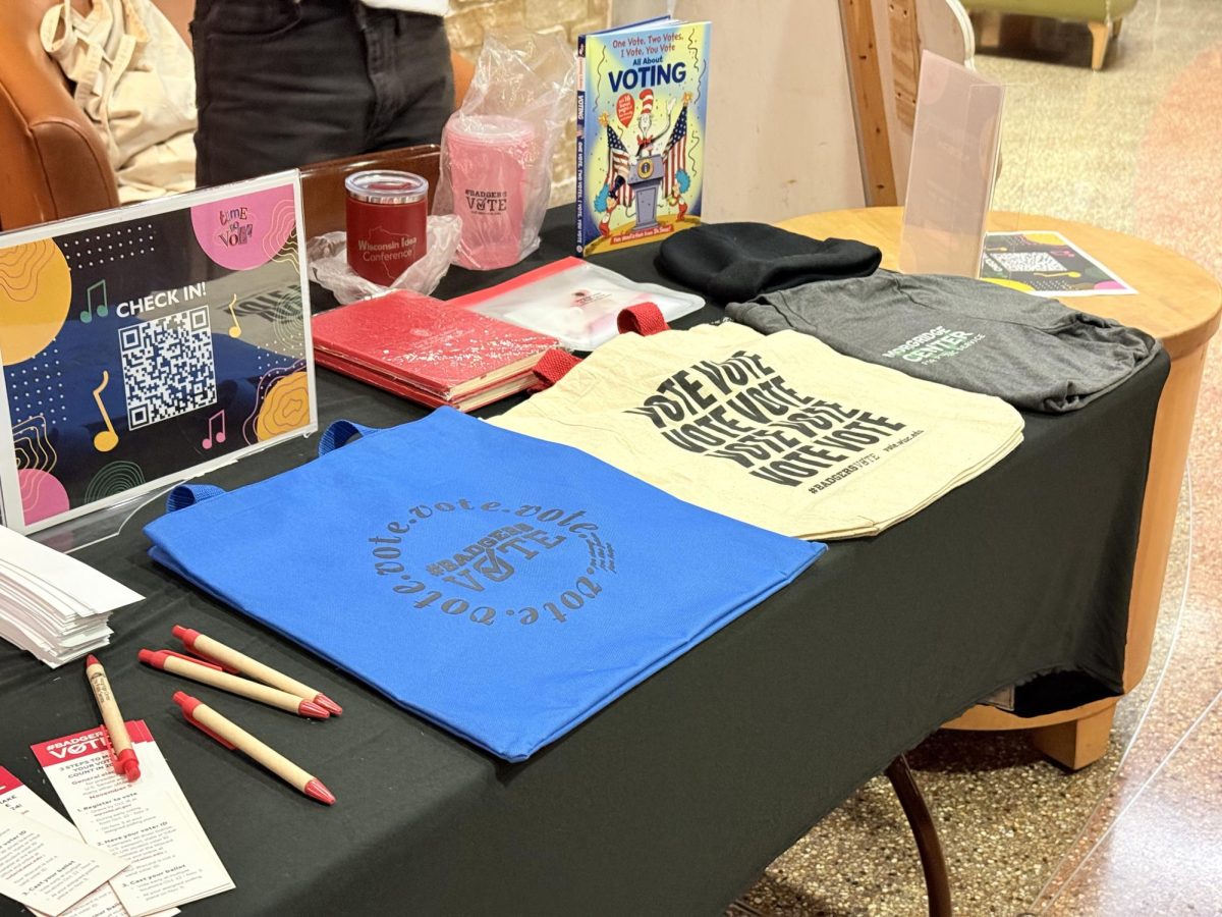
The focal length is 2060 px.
Prompt: width of the red tumbler cup @ x=386, y=222, in centimetres?
Response: about 7 centimeters

Prompt: Which of these is bigger in the real scene: the pink tumbler cup @ x=490, y=185 or the red tumbler cup @ x=386, y=222?
Response: the pink tumbler cup

Prompt: Compare the real-world size of the red notebook @ x=427, y=346 and the pen with red cap @ x=230, y=681. Which is larger?
Response: the red notebook

Prompt: How long is the canvas tote bag @ x=477, y=570 physically, in centimetres?
Response: about 44 centimeters

Prompt: How far away does the red tumbler cup @ x=386, y=222 sit from the point where this was shot, in centimetres?
Response: about 182 centimeters

Prompt: quick check: the red notebook @ x=427, y=346 or the canvas tote bag @ x=477, y=570 closer to cam?
Response: the canvas tote bag

